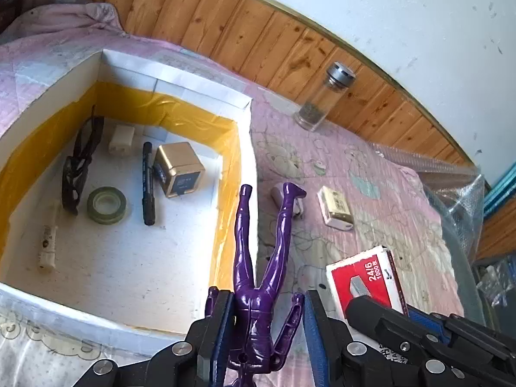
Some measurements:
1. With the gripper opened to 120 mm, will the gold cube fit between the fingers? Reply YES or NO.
YES.
